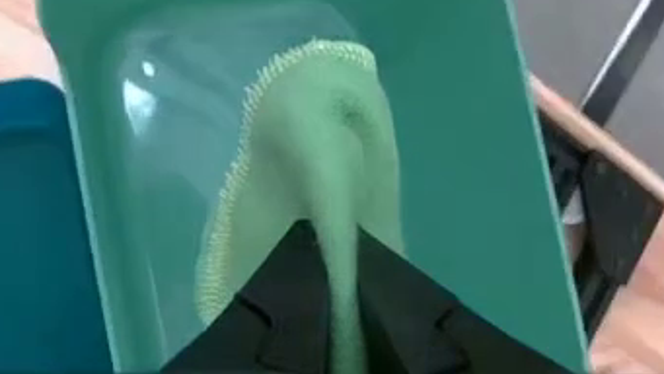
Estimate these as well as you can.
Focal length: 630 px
**Is it the green cloth @ 316,176 or the point at 618,59 that's closer to the camera?**
the green cloth @ 316,176

**Looking at this photo, is the point at 324,261 or the point at 113,108 farther from where the picture was taken?**
the point at 113,108

**How much distance separates the camera from the point at 30,260 (inches)?**
12.3 inches

**please estimate depth for the point at 368,252
I need it in inches.**
3.6 inches

**In this image, is the point at 585,20 over 90 inches away from the camera? (Y/N)**
N

**Camera distance of the point at 439,174 (inches)?**
12.9 inches

